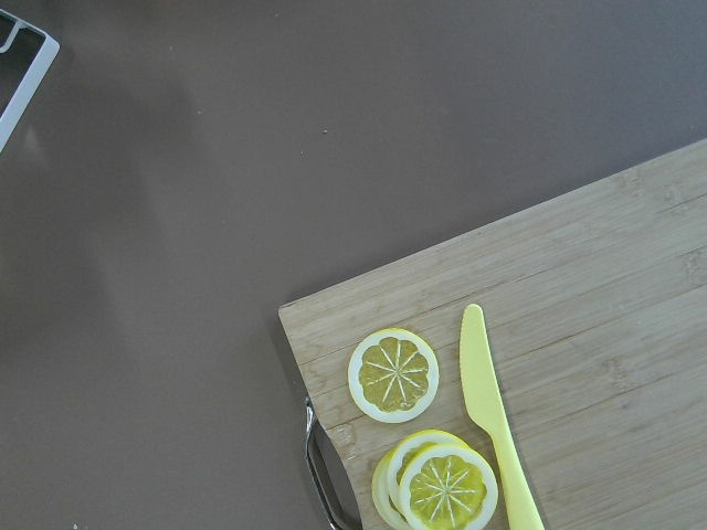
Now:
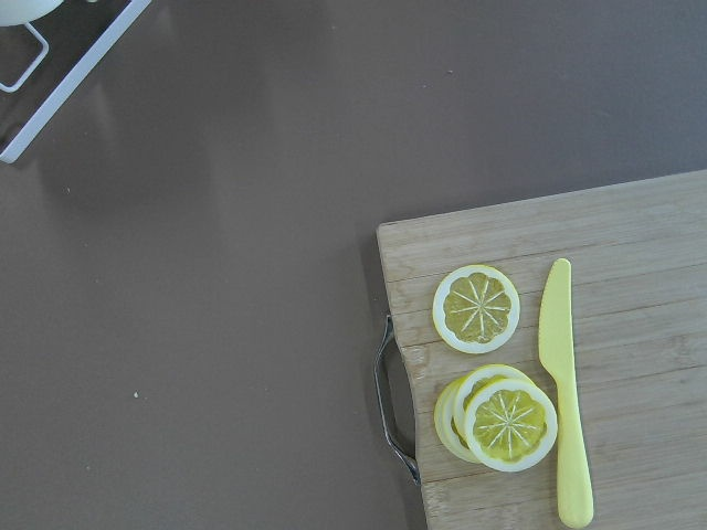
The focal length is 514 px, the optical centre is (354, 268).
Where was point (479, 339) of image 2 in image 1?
[403, 406]
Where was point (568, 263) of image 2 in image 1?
[478, 308]
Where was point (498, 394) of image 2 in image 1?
[429, 464]
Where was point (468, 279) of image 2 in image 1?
[379, 346]
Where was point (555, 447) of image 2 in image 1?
[501, 506]
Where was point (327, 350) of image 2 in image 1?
[256, 444]
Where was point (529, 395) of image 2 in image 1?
[461, 458]
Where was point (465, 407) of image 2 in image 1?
[399, 483]
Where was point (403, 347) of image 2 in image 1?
[328, 429]
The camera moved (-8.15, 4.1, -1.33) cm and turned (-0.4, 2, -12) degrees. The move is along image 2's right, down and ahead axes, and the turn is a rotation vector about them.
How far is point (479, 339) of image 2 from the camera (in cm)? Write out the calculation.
Match in image 1: (403, 406)
Lens distortion: small
With the camera's turn undone = (403, 406) rotated by (0.4, -2, 12) degrees = (356, 407)
Disparity in x = 356 - 479 = -123 px
Pixels from centre = 356 - 354 = 2 px
Depth = (focal length × move right - pixels from centre × move ahead) / disparity = (514 × (-8.15) - 2 × (-1.33)) / (-123) = (-4189.1 - (-2.66)) / (-123) = -4186.44 / (-123) = 34.0 cm
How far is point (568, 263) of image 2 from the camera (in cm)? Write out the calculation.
Match in image 1: (478, 308)
Lens distortion: small
With the camera's turn undone = (478, 308) rotated by (0.4, -2, 12) degrees = (449, 327)
Disparity in x = 449 - 568 = -119 px
Pixels from centre = 449 - 354 = 95 px
Depth = (focal length × move right - pixels from centre × move ahead) / disparity = (514 × (-8.15) - 95 × (-1.33)) / (-119) = (-4189.1 - (-126.35)) / (-119) = -4062.75 / (-119) = 34.1 cm
